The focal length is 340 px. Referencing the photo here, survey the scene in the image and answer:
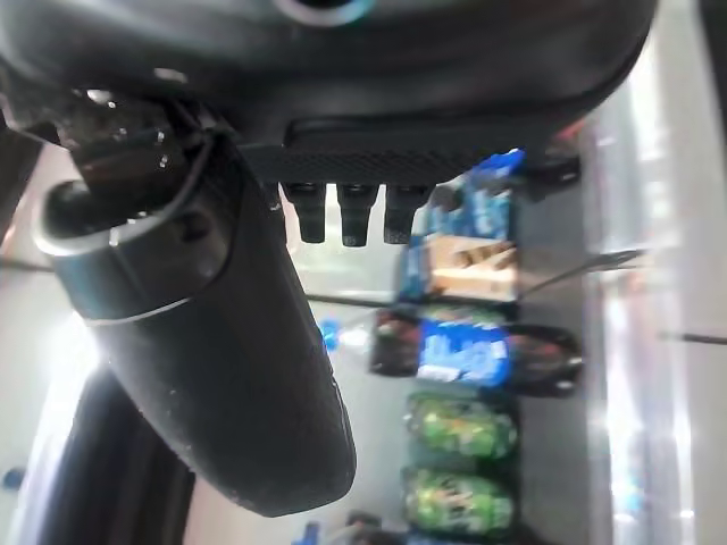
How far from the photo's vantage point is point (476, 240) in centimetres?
62.6

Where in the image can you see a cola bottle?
(477, 350)
